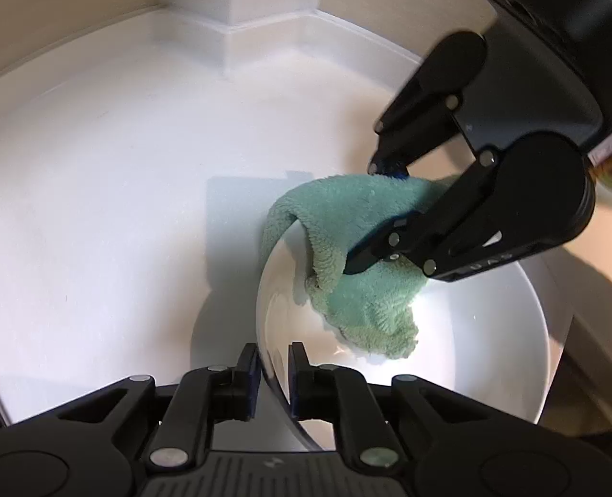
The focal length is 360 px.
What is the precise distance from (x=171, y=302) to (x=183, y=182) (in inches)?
5.58

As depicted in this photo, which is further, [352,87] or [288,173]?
[352,87]

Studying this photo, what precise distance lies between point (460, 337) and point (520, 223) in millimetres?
130

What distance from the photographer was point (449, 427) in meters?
0.064

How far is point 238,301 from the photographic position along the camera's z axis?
11.29 inches

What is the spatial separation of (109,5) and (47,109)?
0.188 meters

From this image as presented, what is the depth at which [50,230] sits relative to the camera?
11.71 inches

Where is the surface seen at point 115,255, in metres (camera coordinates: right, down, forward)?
(-0.175, 0.004, 0.295)

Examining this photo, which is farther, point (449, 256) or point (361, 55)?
point (361, 55)

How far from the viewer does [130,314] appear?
0.265 m

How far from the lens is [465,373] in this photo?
22.1 centimetres

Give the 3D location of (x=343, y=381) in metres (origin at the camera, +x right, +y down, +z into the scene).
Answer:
(0.011, 0.037, 0.094)

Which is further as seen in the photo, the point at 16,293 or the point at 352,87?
the point at 352,87

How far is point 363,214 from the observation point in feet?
0.604

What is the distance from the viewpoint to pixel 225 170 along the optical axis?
37.9 cm

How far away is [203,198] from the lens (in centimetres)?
35.0

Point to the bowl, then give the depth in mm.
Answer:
(491, 364), 208 mm

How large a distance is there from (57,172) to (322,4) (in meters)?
0.477
